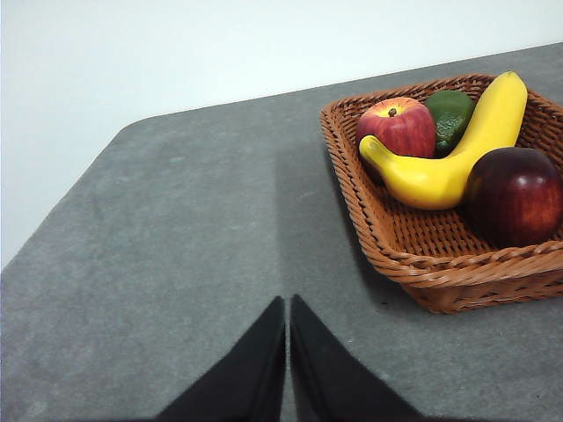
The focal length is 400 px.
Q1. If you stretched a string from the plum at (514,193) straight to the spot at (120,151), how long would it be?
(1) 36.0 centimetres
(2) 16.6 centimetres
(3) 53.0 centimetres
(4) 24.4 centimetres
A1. 3

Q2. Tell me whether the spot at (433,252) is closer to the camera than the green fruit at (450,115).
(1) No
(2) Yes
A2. 2

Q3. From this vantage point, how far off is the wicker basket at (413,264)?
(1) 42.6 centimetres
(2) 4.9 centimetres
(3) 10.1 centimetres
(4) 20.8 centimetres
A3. 4

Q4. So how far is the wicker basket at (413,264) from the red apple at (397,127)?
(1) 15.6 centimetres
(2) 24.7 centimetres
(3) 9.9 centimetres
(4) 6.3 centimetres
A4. 1

